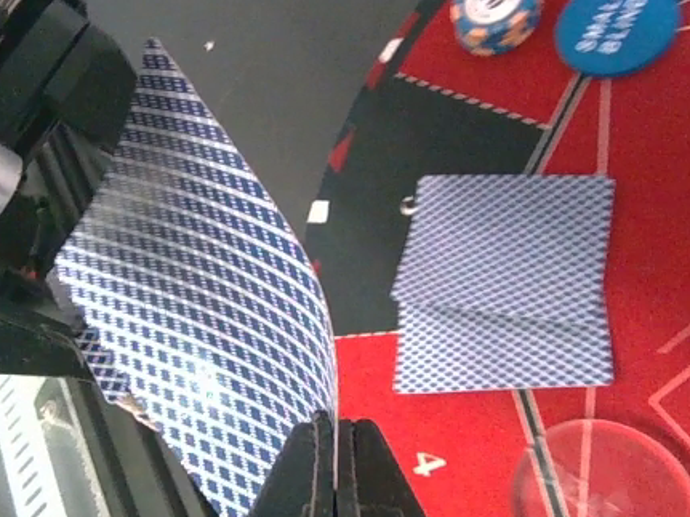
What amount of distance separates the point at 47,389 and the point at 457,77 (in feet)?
1.035

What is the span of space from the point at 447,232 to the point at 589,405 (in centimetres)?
9.3

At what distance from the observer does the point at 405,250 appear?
293 mm

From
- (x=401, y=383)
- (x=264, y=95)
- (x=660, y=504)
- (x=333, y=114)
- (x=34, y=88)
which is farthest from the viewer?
(x=264, y=95)

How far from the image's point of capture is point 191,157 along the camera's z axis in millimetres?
130

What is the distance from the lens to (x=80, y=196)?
43.5 centimetres

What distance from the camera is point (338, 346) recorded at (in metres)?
0.296

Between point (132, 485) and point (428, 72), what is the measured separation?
272 millimetres

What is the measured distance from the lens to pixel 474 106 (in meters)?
0.296

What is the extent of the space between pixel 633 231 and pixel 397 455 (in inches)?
5.18

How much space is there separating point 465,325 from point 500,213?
5.1 centimetres

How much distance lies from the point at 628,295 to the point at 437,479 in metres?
0.104

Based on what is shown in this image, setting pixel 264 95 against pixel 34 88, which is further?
pixel 264 95

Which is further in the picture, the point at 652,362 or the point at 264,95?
the point at 264,95

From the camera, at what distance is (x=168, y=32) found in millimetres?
443

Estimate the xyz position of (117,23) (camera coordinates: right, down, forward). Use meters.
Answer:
(-0.181, -0.187, 0.481)

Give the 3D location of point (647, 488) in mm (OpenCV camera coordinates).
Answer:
(102, 78, 218)

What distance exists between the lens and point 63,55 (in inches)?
5.27

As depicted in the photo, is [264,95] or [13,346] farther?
[264,95]

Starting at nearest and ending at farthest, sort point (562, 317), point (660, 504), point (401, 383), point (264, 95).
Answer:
point (660, 504) < point (562, 317) < point (401, 383) < point (264, 95)

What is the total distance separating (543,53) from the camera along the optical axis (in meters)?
0.285

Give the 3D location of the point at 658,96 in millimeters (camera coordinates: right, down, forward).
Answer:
(126, -65, 254)

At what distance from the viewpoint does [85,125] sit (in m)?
0.140
